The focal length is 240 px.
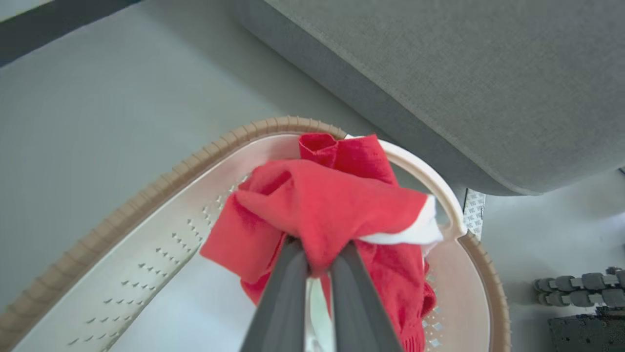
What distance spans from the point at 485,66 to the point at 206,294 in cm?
31.7

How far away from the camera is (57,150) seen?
0.248 m

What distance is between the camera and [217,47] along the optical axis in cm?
38.1

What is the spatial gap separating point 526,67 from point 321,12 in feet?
0.639

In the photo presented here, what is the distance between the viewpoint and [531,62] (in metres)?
0.191

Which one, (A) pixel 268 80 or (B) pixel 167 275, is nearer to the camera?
(B) pixel 167 275

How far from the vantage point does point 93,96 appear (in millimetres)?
284

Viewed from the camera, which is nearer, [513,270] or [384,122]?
[384,122]

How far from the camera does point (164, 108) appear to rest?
0.311 m

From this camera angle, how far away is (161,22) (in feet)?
1.194

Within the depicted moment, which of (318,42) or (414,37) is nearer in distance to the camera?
(414,37)

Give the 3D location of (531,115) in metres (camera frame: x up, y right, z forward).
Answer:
(0.068, 0.209, 0.219)

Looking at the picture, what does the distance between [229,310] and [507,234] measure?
1.637 feet

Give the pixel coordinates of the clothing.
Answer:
(332,205)

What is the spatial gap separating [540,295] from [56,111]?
29.68 inches

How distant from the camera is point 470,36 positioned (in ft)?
0.649

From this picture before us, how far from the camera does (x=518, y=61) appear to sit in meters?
0.195

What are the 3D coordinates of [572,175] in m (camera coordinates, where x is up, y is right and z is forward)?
(0.012, 0.292, 0.253)

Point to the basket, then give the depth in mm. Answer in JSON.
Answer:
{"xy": [146, 195], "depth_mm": 121}
